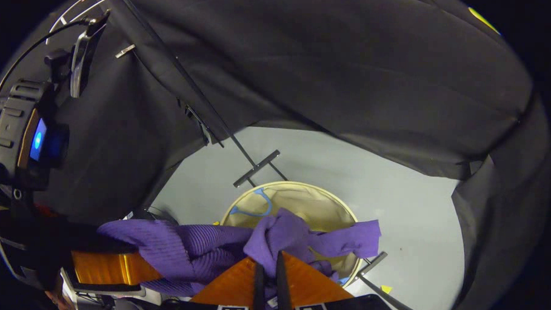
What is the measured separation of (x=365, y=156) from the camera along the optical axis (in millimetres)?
908

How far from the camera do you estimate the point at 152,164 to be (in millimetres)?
1040

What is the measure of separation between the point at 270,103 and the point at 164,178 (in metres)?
0.885

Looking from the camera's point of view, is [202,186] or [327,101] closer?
[327,101]

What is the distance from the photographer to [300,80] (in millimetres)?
722

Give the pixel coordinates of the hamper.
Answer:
(299, 187)

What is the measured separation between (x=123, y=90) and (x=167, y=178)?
2.392 feet

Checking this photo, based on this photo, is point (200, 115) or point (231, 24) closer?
point (231, 24)

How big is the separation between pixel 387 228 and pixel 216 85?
1119mm

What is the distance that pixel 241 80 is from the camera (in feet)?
2.806

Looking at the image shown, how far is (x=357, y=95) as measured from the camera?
0.671m

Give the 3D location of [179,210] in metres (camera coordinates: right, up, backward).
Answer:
(-0.574, -0.374, -1.019)

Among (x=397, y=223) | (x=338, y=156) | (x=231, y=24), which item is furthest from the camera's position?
(x=338, y=156)

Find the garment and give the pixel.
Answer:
(214,246)

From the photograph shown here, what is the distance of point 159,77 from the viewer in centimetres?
79.5

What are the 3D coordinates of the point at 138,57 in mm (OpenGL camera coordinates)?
(-658, 571, -660)

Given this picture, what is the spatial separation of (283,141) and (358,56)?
0.673 m

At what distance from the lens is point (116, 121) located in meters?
0.747

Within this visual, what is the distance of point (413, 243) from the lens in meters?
0.596
